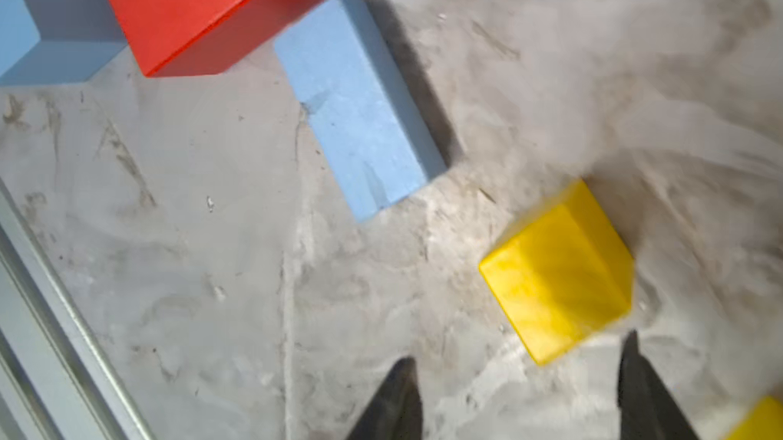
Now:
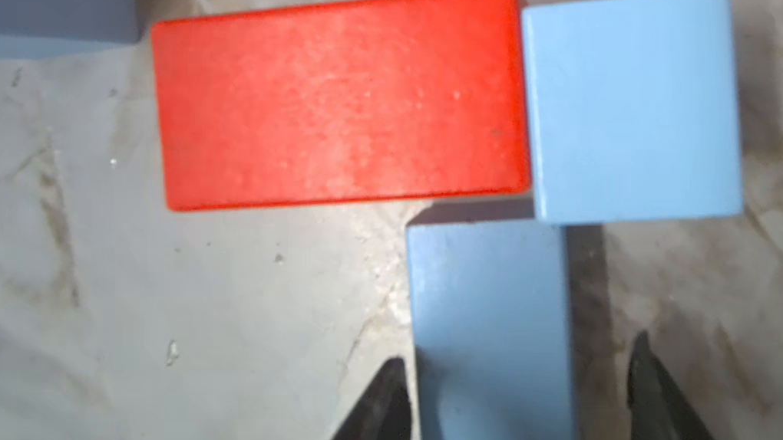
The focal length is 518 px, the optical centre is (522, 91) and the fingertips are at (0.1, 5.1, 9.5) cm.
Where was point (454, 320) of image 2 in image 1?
[312, 79]
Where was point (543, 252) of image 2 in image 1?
[336, 14]
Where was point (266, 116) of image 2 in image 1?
[167, 4]
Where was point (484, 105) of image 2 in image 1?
out of view
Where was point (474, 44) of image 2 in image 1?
out of view
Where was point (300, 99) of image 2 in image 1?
out of view
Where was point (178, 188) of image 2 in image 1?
[145, 63]
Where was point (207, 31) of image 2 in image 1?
out of view
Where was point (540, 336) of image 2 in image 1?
[353, 60]
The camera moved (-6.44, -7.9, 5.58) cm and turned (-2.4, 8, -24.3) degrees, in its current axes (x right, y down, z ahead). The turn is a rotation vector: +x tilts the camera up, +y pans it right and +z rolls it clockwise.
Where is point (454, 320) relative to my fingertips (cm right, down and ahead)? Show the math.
Match in image 1: (312, 79)
Lens distortion: small
Without the rotation = (312, 79) rotated by (2.4, -8, 24.3) degrees = (254, -51)
Shift in y = -51 - 320 = -371 px
Pixels from centre = -51 - 91 = -142 px
Depth = (focal length * move down - pixels from centre * move ahead) / shift = (518 * (-7.9) - (-142) * 5.58) / (-371) = (-4092.2 - (-792.36)) / (-371) = -3299.84 / (-371) = 8.9 cm
Right of the camera: about -1.2 cm
Down from the camera: about 3.7 cm
From the fingertips = (right, down, depth) - fingertips = (-1.2, 3.7, 8.9) - (0.1, 5.1, 9.5) = (-1.3, -1.4, -0.6) cm
Between the fingers? maybe
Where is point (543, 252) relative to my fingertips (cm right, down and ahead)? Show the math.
Match in image 1: (336, 14)
Lens distortion: small
Without the rotation = (336, 14) rotated by (2.4, -8, 24.3) degrees = (307, -103)
Shift in y = -103 - 252 = -355 px
Pixels from centre = -103 - 91 = -194 px
Depth = (focal length * move down - pixels from centre * move ahead) / shift = (518 * (-7.9) - (-194) * 5.58) / (-355) = (-4092.2 - (-1082.52)) / (-355) = -3009.68 / (-355) = 8.5 cm
Right of the camera = (x - centre x) * depth / focal length = (543 - 522) * 8.5 / 518 = 0.3 cm
Down from the camera = (y - centre y) * depth / focal length = (252 - 91) * 8.5 / 518 = 2.6 cm
From the fingertips = (right, down, depth) - fingertips = (0.3, 2.6, 8.5) - (0.1, 5.1, 9.5) = (0.2, -2.5, -1.0) cm
Between the fingers? no
